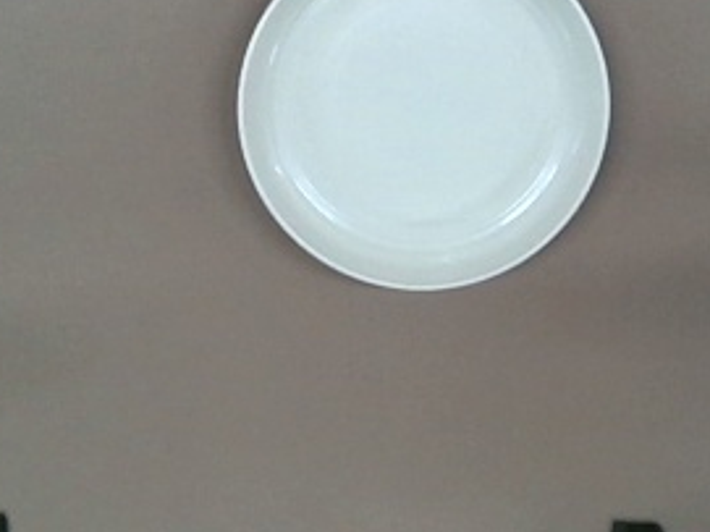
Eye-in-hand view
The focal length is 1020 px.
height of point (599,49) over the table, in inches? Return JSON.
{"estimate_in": 0.9}

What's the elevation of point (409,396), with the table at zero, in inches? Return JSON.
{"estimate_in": 0.0}

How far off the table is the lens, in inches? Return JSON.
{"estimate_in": 22.0}

